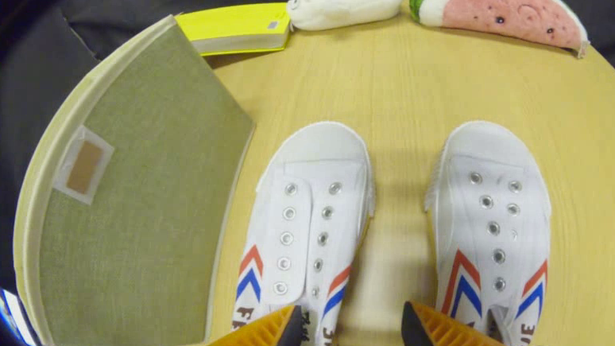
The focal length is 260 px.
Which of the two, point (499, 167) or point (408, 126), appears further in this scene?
point (408, 126)

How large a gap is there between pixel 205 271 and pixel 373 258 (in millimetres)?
152

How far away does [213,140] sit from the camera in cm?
22.9

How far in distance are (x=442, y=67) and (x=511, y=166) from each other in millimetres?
188

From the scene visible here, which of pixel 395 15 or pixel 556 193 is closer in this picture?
pixel 556 193

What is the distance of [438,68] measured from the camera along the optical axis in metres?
0.254

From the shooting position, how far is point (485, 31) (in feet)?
0.853

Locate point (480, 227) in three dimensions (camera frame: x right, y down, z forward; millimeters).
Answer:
(98, 34, 120)

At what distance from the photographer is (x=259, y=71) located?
33.6cm

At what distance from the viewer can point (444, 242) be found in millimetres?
131

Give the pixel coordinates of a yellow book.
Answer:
[237, 28]

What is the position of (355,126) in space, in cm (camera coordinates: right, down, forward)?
(4.5, -5.3, 24.2)

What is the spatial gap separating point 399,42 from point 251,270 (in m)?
0.353

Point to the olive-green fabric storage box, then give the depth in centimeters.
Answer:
(138, 205), 14.9 centimeters

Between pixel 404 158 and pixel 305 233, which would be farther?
pixel 404 158

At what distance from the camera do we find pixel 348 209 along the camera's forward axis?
0.159 meters

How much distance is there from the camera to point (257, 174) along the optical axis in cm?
24.4

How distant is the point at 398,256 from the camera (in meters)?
0.171

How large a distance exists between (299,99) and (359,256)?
20.3 centimetres

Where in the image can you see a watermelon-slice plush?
[504,6]

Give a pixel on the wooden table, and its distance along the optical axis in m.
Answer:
[392,94], 0.250 m
